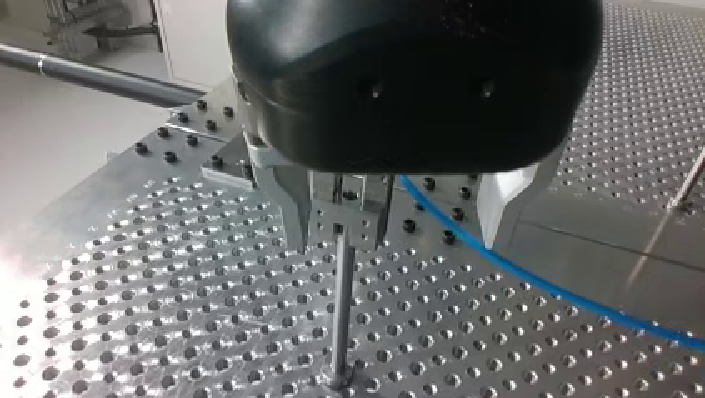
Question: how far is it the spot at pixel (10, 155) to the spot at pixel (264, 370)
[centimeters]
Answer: 174.5 cm

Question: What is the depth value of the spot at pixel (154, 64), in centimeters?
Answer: 217.5 cm

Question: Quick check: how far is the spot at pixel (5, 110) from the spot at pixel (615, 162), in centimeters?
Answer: 207.1 cm

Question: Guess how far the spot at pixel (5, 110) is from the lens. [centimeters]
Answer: 186.5 cm

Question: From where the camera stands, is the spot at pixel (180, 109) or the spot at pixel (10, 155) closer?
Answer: the spot at pixel (180, 109)

